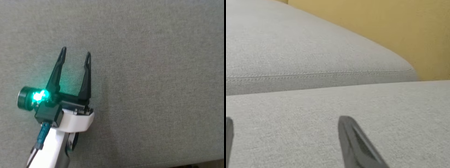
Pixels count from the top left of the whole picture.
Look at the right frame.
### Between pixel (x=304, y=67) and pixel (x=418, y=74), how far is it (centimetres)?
31.8

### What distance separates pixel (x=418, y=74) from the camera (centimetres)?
71.8

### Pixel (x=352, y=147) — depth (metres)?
0.090

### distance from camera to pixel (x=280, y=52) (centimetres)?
55.1

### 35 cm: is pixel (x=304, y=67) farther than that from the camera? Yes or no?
Yes.

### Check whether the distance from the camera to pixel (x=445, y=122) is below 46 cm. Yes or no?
Yes.

